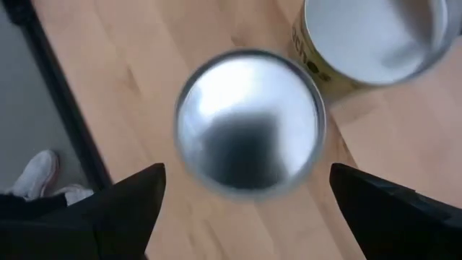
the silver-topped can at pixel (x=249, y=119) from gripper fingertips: 1.0 inches.
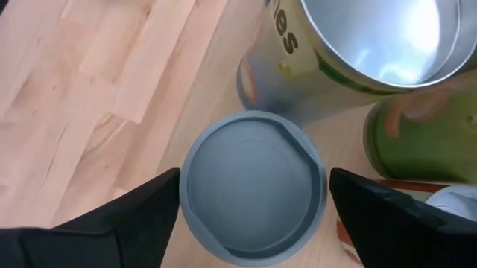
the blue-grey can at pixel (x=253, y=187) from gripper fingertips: 0.2 inches.
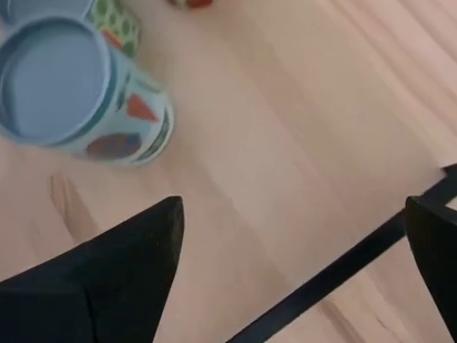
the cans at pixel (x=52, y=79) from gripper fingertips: 5.3 inches.
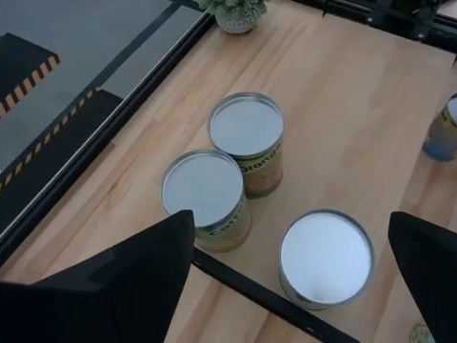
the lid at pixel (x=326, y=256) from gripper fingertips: 4.8 inches.
